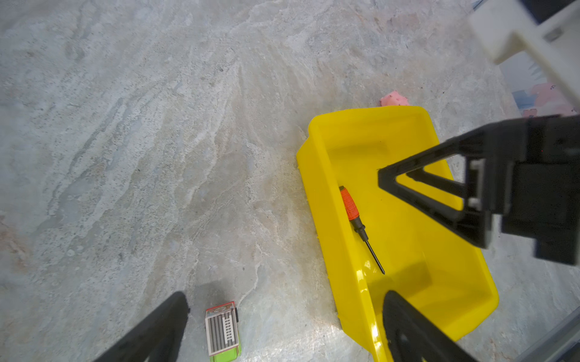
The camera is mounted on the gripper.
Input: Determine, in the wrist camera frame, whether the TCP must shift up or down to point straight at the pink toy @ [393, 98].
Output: up
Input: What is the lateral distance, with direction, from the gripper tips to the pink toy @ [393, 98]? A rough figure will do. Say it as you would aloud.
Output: one hundred eighty-one millimetres to the right
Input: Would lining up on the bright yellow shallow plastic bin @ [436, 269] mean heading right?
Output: yes
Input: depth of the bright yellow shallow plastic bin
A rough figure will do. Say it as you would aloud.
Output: two hundred eighty-eight millimetres
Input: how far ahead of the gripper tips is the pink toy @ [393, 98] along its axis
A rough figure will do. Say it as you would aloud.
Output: two hundred ninety-three millimetres
